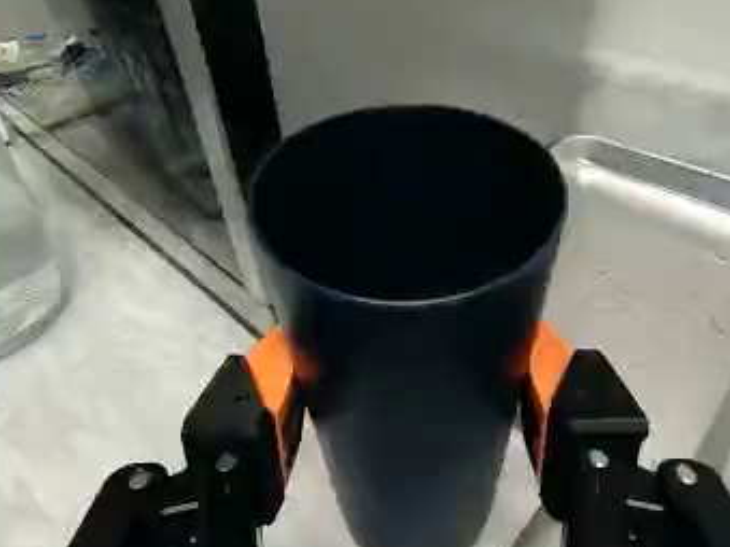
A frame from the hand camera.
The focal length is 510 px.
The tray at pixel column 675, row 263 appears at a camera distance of 0.384m.
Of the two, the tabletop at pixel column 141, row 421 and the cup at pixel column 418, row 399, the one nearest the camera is the cup.
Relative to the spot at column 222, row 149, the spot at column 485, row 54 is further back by 0.109m.
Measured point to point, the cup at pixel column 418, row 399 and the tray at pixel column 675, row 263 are 0.347m apart.
